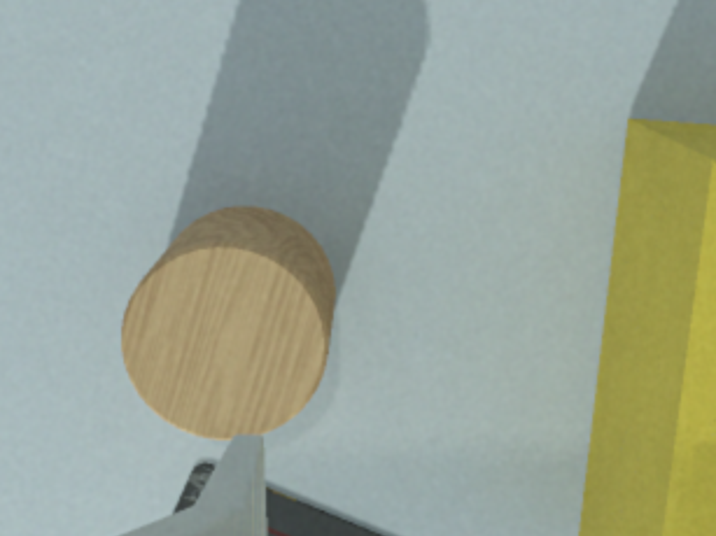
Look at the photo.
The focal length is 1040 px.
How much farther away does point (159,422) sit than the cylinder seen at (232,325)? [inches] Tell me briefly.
I'd say 1.6 inches.
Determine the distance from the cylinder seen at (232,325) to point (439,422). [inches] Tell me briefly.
That's roughly 2.4 inches.
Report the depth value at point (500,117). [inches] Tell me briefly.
It's 8.2 inches away.
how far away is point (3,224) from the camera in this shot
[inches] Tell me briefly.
Approximately 8.5 inches.
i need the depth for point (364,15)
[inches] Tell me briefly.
Maybe 8.0 inches.
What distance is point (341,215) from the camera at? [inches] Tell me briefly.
Maybe 8.4 inches.
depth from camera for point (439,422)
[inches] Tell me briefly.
The depth is 8.9 inches.
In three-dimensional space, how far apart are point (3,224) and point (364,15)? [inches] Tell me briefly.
Around 3.4 inches, point to point.
